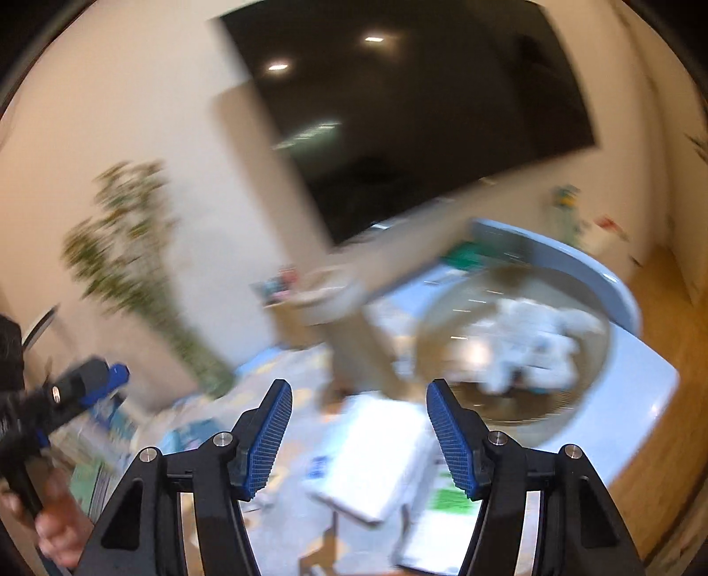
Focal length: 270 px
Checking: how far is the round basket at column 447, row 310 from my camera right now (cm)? The camera is 39.8 centimetres from the round basket at column 447, row 310.
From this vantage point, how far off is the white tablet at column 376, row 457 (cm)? The depth is 25.0 centimetres.
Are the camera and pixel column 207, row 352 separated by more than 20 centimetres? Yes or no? yes
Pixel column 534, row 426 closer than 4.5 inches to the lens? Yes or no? no
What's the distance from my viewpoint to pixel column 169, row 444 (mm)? Pixel column 169, row 444 sits about 448 millimetres away.
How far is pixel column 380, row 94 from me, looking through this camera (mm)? It's 373 millimetres away.
